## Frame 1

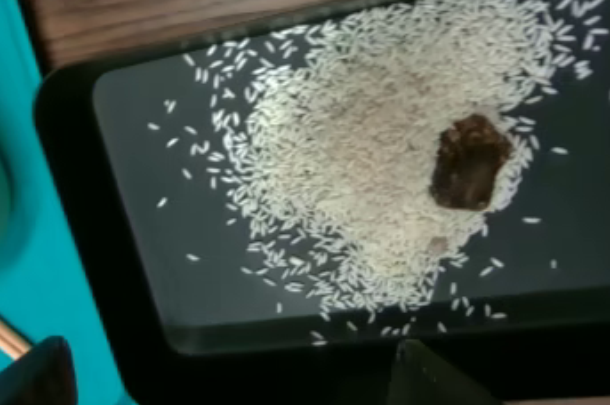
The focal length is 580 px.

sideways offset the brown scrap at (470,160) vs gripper Right 4.1 inches.
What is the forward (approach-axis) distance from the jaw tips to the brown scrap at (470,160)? ~6.3 inches.
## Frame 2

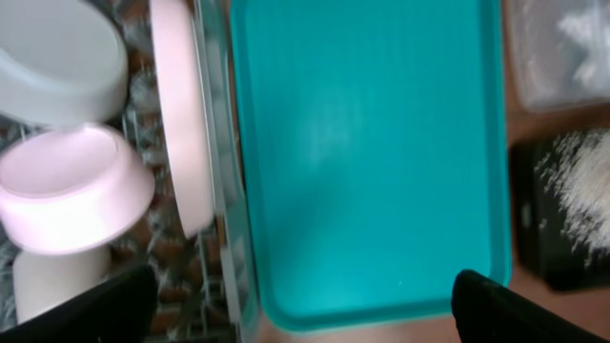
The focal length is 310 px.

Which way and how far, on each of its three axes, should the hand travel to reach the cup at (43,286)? Left 8.3 inches / down 4.7 inches / forward 4.3 inches.
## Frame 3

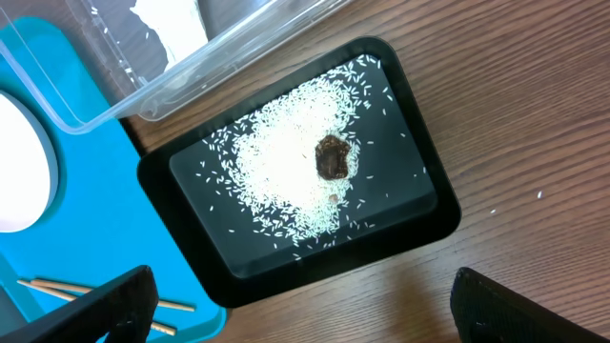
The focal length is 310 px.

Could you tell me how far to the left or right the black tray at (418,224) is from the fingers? Right 4.6 inches.
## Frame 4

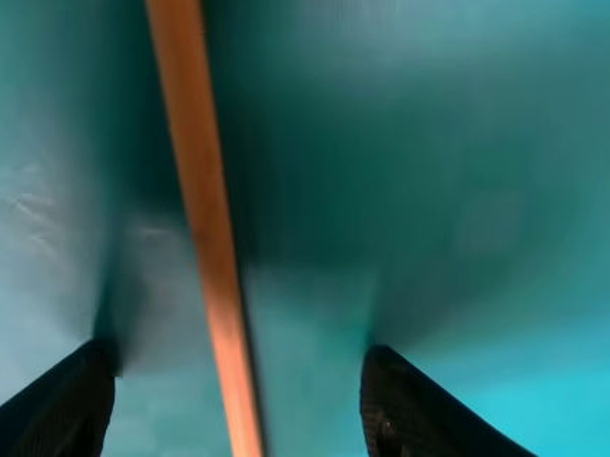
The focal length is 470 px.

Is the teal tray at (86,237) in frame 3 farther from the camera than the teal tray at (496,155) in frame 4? Yes.
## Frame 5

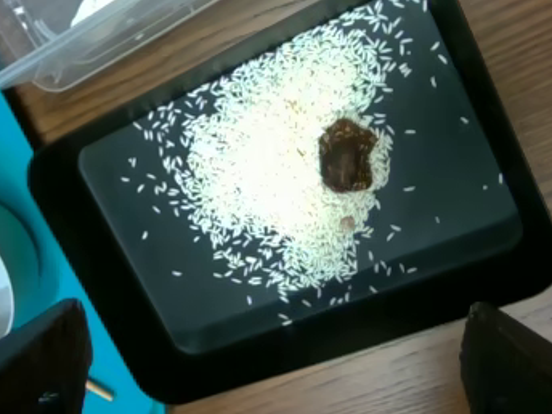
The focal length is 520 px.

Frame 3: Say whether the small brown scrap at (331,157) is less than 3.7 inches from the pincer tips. No.
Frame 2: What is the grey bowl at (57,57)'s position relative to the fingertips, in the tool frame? Left 7.5 inches / up 1.9 inches / forward 7.1 inches.
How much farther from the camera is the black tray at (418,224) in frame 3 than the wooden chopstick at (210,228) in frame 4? 8.9 inches.
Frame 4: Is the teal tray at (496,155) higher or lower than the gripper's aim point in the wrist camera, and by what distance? Up 1.7 inches.
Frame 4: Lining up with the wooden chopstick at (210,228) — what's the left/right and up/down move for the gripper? Left 0.2 inches / up 1.2 inches.
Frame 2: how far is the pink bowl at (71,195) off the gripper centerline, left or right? Left 6.8 inches.
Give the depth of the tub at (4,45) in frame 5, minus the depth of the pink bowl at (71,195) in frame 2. 4.6 inches.
